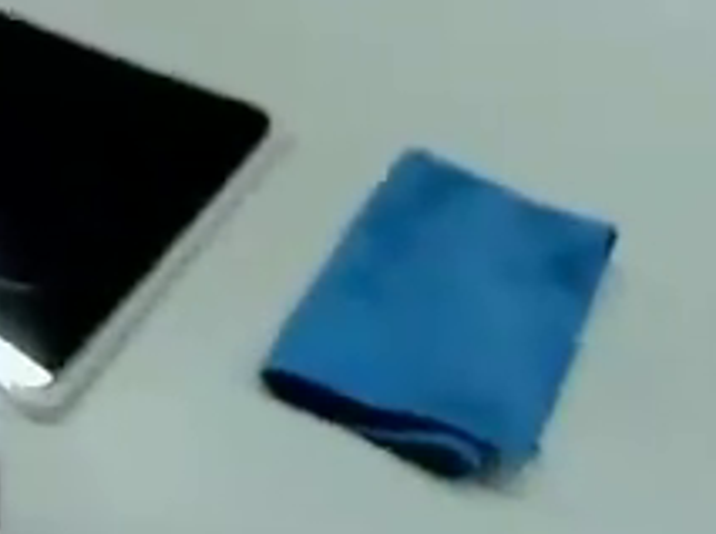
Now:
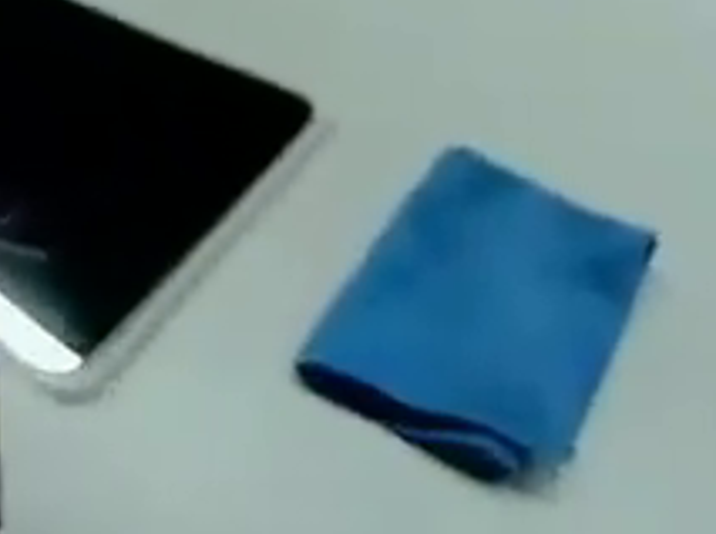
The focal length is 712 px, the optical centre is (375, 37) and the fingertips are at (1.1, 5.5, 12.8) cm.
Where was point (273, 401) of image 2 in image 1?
[239, 408]
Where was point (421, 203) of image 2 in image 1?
[379, 207]
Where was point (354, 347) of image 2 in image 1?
[317, 352]
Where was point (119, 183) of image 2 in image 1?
[85, 203]
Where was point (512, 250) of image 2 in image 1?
[472, 249]
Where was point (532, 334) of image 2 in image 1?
[495, 332]
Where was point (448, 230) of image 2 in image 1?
[406, 232]
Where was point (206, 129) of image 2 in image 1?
[167, 145]
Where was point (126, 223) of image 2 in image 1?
[92, 242]
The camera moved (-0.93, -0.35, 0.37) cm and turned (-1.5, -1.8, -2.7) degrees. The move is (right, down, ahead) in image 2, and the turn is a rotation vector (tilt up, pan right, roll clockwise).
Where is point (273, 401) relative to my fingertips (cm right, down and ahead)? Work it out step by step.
In image 1: (239, 408)
Lens distortion: too large to triangulate
Estimated depth ≈ 19.3 cm
Right of the camera ≈ -3.1 cm
Down from the camera ≈ 11.0 cm
Offset = (right, down, depth) - fingertips = (-3.1, 11.0, 19.3) - (1.1, 5.5, 12.8) = (-4.2, 5.5, 6.5) cm
Between the fingers? no
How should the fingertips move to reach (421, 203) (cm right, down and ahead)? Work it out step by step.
In image 1: (379, 207)
Lens distortion: small
With the camera's turn undone = (379, 207) rotated by (1.5, 1.8, 2.7) degrees = (394, 188)
Shift in x = 394 - 421 = -27 px
Pixels from centre = 394 - 375 = 19 px
Depth = (focal length · move right - pixels from centre · move ahead) / shift = (712 · (-0.93) - 19 · 0.37) / (-27) = (-662.16 - 7.03) / (-27) = -669.19 / (-27) = 24.8 cm
Right of the camera = (x - centre x) · depth / focal length = (421 - 375) · 24.8 / 712 = 1.6 cm
Down from the camera = (y - centre y) · depth / focal length = (203 - 37) · 24.8 / 712 = 5.8 cm
Offset = (right, down, depth) - fingertips = (1.6, 5.8, 24.8) - (1.1, 5.5, 12.8) = (0.5, 0.3, 12.0) cm
Between the fingers? no
